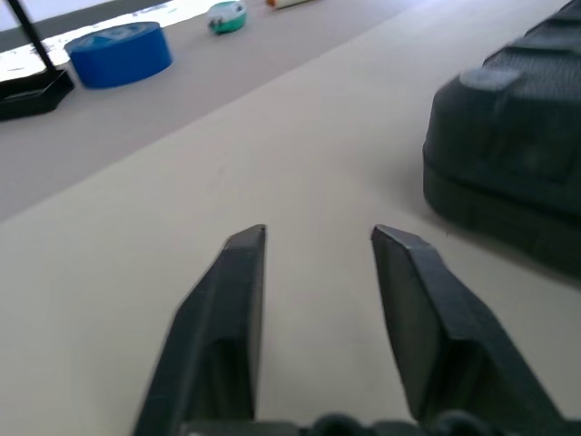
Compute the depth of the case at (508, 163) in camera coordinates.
around 14.2 centimetres
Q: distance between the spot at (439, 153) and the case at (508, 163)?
around 2.8 centimetres
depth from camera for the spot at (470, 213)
around 15.8 centimetres
